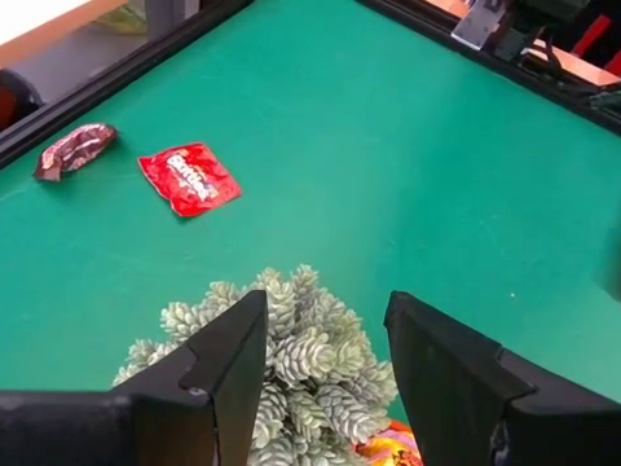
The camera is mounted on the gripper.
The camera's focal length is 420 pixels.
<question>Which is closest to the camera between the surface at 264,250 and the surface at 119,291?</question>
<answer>The surface at 119,291.</answer>
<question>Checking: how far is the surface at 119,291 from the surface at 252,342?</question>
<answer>Approximately 296 millimetres.</answer>
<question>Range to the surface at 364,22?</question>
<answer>Approximately 661 millimetres.</answer>
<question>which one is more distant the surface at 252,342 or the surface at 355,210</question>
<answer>The surface at 355,210.</answer>
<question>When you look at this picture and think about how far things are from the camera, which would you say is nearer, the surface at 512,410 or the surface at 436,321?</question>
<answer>The surface at 512,410.</answer>
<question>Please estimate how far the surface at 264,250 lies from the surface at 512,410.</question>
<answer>Approximately 348 millimetres.</answer>
